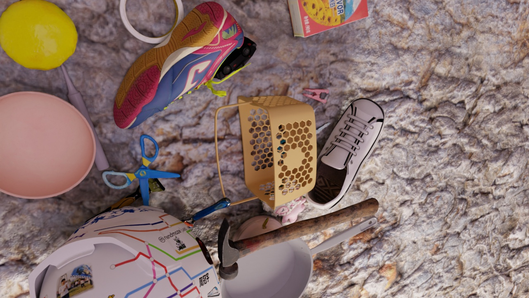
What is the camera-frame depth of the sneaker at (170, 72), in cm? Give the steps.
Edges: (115, 123), (233, 18)
Real size across the line of sight ≈ 24.4 cm
Size in the image = √((233 − 115)² + (123 − 18)²) = 158 px
Focal length ≈ 380 px
Distance = focal length × real size / size in the image = 380 × 24.4 / 158 = 58.7 cm
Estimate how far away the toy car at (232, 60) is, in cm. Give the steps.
Edges: (252, 41), (219, 79)
Real size across the line of sight ≈ 8.6 cm
Size in the image = √((252 − 219)² + (79 − 41)²) = 50 px
Distance = focal length × real size / size in the image = 380 × 8.6 / 50 = 65.4 cm
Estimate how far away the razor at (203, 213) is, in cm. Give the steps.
Edges: (186, 224), (229, 199)
Real size across the line of sight ≈ 9.1 cm
Size in the image = √((229 − 186)² + (224 − 199)²) = 50 px
Distance = focal length × real size / size in the image = 380 × 9.1 / 50 = 69.2 cm
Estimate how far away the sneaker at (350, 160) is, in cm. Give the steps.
Edges: (376, 102), (314, 206)
Real size across the line of sight ≈ 23.9 cm
Size in the image = √((376 − 314)² + (206 − 102)²) = 121 px
Distance = focal length × real size / size in the image = 380 × 23.9 / 121 = 75.1 cm
